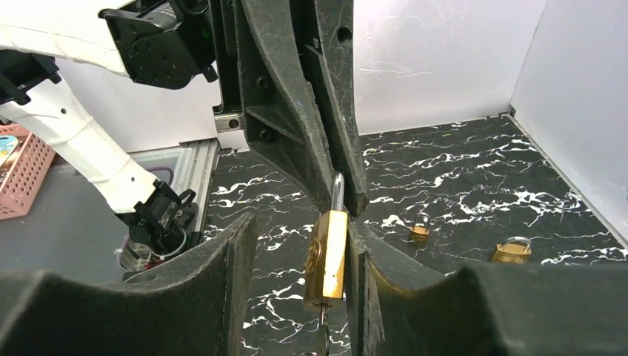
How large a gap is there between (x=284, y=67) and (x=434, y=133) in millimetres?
681

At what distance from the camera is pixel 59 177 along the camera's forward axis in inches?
30.50

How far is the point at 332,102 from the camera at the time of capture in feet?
0.458

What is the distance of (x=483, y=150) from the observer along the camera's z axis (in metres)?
0.691

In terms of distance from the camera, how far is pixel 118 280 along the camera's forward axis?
56.0 centimetres

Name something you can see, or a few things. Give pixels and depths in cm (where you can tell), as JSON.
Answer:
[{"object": "padlock", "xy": [328, 256], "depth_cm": 11.4}, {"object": "key", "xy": [323, 330]}]

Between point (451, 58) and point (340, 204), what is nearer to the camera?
point (340, 204)

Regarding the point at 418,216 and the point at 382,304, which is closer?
the point at 382,304

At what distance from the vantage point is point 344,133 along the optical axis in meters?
0.138

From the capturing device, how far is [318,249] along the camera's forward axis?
124mm

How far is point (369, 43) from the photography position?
66.2cm

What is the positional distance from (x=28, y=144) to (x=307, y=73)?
35.26 inches

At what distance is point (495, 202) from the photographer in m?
0.594

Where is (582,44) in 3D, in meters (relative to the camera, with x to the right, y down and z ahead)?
(0.485, -0.247, 0.575)

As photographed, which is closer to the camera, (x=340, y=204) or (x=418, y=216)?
(x=340, y=204)

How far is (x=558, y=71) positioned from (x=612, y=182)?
0.780 feet

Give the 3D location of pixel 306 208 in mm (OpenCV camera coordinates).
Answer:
(-15, 54, 630)

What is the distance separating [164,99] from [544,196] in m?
0.805
